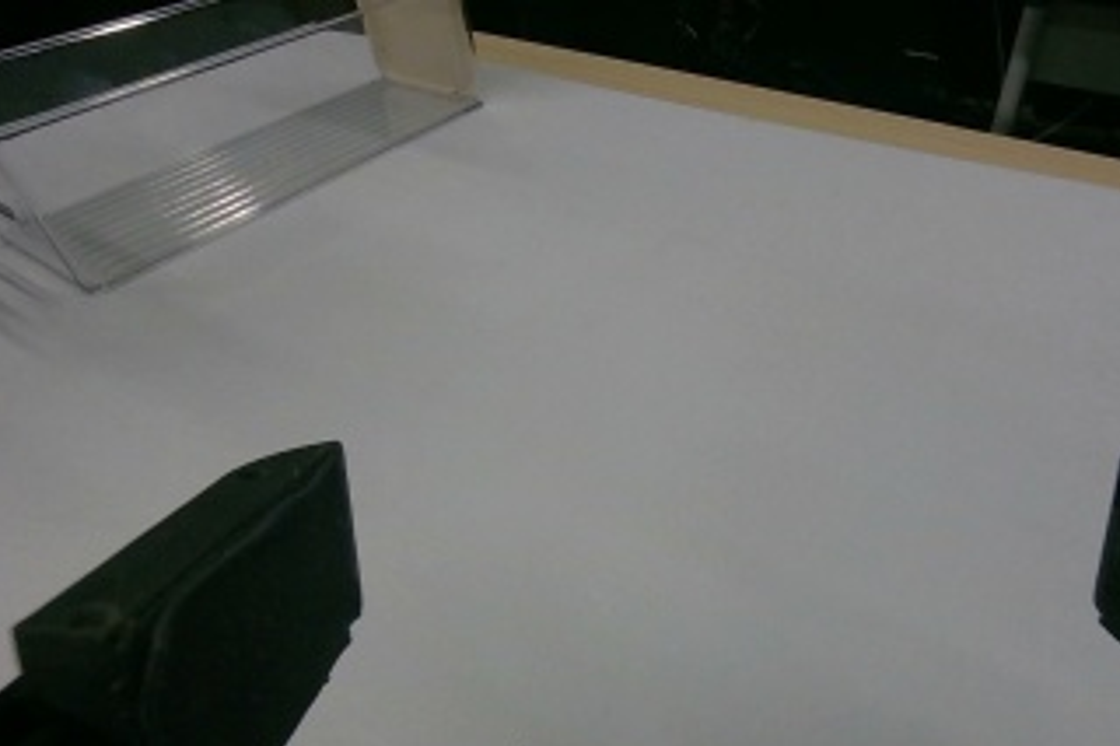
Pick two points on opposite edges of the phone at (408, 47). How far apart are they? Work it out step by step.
Physical size ≈ 5.9 cm
Endpoints: (372, 47), (474, 47)
Size in the image = 474 - 372 = 102 px
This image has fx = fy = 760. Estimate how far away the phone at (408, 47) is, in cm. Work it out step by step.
Depth = focal length · physical size / size in the image = 760 · 5.9 / 102 = 44.0 cm
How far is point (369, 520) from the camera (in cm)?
23.6
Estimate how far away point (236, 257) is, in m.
0.351
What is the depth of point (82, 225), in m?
0.334
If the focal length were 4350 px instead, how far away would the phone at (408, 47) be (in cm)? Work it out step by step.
Depth = focal length · physical size / size in the image = 4350 · 5.9 / 102 = 251.6 cm
